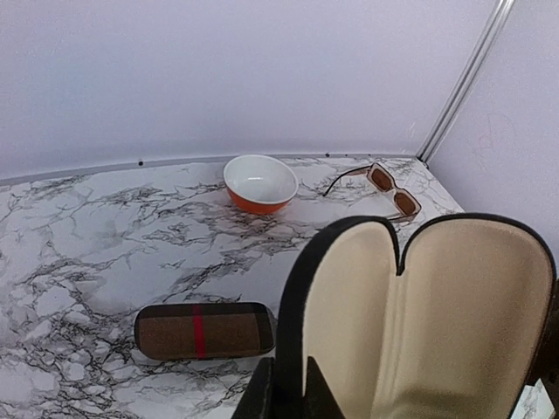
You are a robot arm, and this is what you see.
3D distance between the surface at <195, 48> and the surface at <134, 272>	35 cm
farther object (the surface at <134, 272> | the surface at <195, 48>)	the surface at <195, 48>
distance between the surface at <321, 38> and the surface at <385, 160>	36 cm
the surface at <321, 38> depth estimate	47 cm
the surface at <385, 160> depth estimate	72 cm
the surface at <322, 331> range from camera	11 cm
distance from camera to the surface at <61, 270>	31 cm
